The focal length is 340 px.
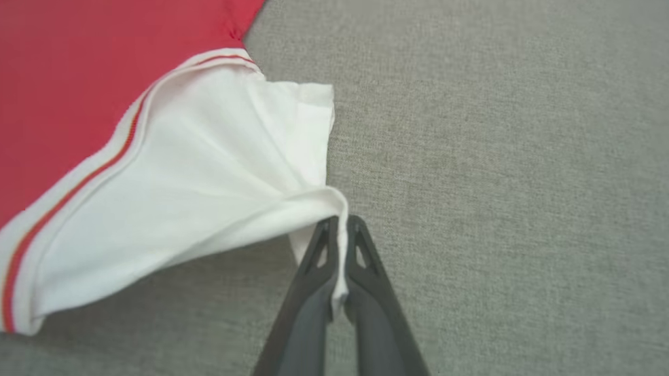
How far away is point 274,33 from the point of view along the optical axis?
0.683 feet

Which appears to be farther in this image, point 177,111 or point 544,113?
point 544,113

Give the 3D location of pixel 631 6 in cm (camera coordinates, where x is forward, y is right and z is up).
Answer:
(27.2, 24.7, 15.1)

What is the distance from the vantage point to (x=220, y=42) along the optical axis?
0.194 meters

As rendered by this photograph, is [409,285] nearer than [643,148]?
Yes

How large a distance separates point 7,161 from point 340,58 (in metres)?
0.176

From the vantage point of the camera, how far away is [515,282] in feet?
0.447

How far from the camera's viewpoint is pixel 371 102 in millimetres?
182

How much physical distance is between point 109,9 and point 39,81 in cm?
6.7

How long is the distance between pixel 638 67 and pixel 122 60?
0.322 m

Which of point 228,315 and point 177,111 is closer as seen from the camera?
point 228,315

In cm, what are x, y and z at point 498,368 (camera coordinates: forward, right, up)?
(12.1, 6.0, -6.6)

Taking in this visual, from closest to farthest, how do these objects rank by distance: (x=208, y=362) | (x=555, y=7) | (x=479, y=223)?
(x=208, y=362), (x=479, y=223), (x=555, y=7)

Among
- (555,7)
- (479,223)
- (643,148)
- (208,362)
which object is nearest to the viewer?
(208,362)

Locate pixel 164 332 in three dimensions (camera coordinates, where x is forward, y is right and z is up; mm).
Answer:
(126, -66, -56)

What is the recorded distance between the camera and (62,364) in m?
0.120

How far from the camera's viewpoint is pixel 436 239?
14.5 centimetres

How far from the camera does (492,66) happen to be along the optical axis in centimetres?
20.5

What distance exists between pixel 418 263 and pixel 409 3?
0.192 m

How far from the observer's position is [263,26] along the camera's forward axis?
0.212 meters

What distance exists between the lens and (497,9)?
244 millimetres

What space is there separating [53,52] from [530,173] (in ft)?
0.867

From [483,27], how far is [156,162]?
22.1cm
